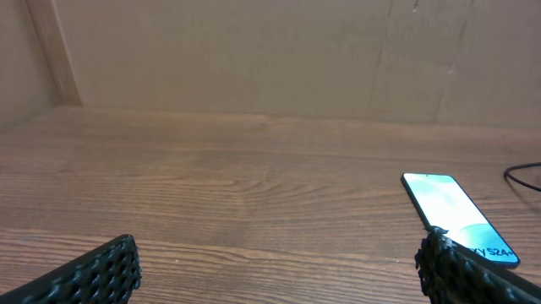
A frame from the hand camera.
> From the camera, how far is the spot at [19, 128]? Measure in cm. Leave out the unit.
54.3
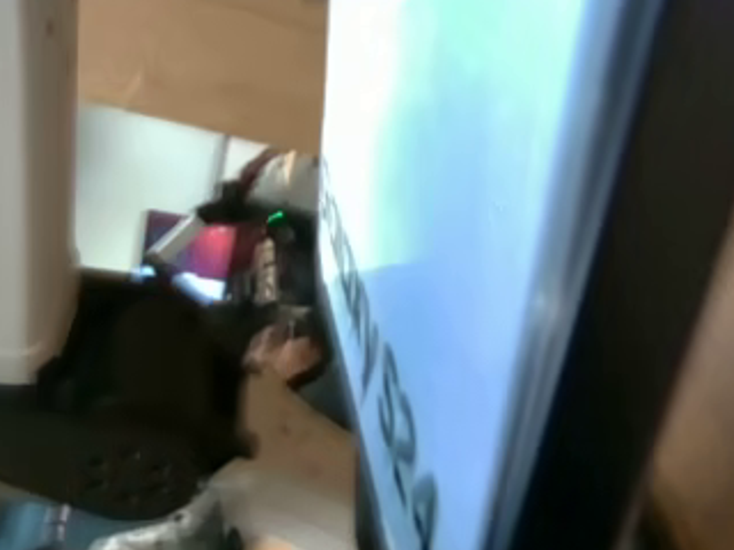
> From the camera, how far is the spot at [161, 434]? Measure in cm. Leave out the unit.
29.2
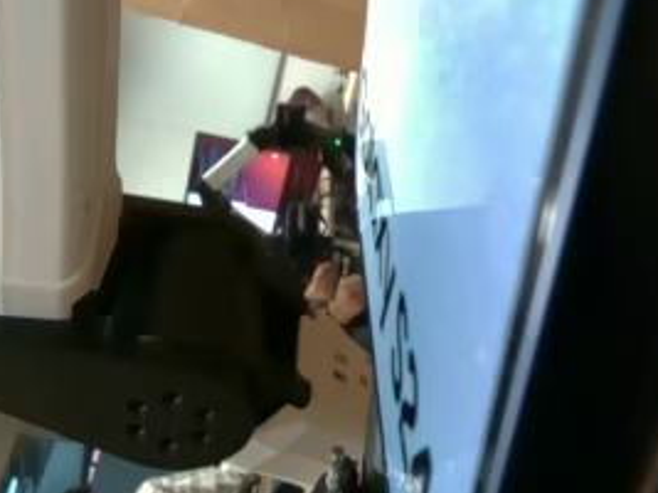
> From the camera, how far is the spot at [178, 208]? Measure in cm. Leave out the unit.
34.3
